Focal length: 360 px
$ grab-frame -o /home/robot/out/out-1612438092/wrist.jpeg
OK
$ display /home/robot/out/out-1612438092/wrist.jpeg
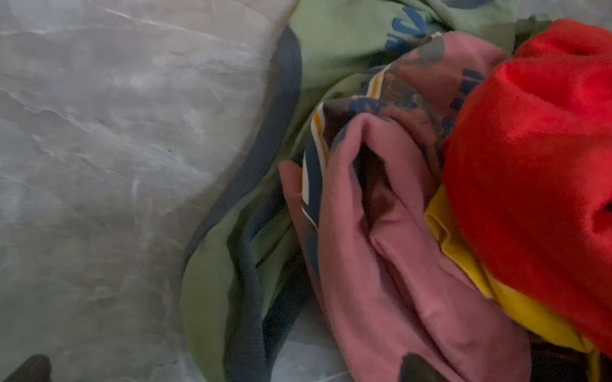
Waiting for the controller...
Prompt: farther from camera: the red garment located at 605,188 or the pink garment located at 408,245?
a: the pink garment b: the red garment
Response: a: the pink garment

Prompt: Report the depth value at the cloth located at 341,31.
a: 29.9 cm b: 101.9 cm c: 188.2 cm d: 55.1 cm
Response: a: 29.9 cm

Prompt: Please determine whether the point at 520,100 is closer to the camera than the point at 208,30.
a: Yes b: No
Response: a: Yes

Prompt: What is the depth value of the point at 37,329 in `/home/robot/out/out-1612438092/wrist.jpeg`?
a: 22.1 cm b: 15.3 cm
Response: b: 15.3 cm

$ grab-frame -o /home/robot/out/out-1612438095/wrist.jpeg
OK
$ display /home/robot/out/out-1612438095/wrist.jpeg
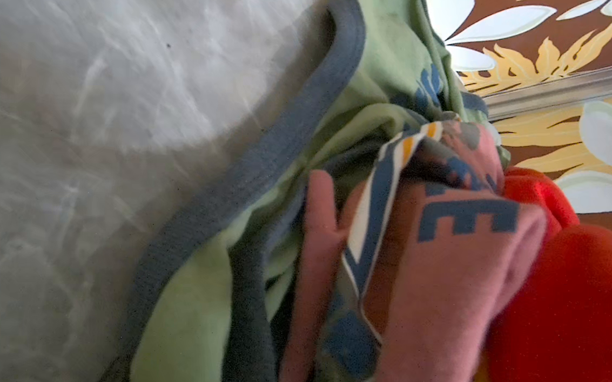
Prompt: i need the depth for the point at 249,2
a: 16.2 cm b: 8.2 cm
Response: a: 16.2 cm

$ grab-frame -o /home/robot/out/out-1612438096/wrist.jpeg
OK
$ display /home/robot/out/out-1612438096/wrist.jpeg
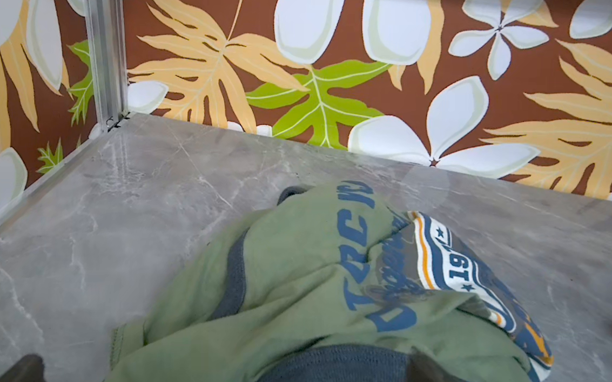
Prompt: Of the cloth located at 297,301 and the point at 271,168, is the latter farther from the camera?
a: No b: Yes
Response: b: Yes

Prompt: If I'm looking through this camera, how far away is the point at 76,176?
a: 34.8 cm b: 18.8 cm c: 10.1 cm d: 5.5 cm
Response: a: 34.8 cm

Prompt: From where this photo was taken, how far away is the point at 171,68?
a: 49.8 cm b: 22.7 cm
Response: a: 49.8 cm

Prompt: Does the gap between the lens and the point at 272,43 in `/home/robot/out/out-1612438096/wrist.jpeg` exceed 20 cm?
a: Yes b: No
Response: a: Yes

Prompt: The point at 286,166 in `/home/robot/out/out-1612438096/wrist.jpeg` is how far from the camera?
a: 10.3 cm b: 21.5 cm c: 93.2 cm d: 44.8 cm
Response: d: 44.8 cm

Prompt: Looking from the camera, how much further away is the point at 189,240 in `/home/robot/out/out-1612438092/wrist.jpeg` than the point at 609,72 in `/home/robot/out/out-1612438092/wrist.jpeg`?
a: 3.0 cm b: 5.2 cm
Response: b: 5.2 cm

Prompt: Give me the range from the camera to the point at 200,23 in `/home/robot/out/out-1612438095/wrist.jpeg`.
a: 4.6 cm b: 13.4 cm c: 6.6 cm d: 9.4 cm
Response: b: 13.4 cm

